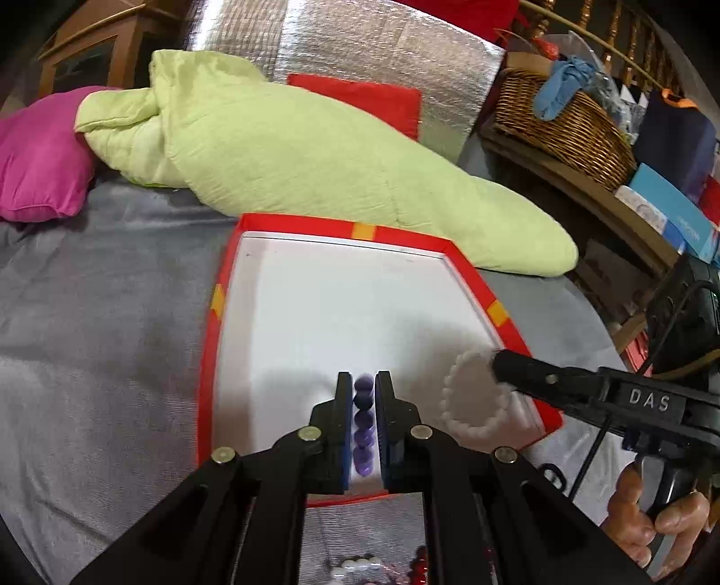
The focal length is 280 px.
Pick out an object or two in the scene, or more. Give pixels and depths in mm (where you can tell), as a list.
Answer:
- wicker basket [563,121]
- pink pillow [36,157]
- green quilt [293,148]: 249 mm
- purple bead bracelet [363,423]

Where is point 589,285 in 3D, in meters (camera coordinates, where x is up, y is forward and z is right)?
(0.072, 0.613, 0.690)

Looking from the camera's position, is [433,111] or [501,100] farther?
[433,111]

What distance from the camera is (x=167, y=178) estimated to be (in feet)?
0.792

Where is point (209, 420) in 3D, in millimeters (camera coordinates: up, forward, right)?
(-66, 136, -89)

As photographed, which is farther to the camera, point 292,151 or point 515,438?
point 292,151

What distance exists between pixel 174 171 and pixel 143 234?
8.9 cm

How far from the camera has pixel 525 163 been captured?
626mm

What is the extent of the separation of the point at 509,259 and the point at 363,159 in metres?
0.265

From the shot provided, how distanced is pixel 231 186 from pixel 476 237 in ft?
1.042

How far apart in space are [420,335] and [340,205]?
0.168m

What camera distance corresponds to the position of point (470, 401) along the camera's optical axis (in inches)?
7.94

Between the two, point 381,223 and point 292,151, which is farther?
point 381,223

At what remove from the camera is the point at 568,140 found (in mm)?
444

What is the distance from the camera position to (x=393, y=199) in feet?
1.012

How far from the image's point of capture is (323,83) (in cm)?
59.2

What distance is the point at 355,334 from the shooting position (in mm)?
223

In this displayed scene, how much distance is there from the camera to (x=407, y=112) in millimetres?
674
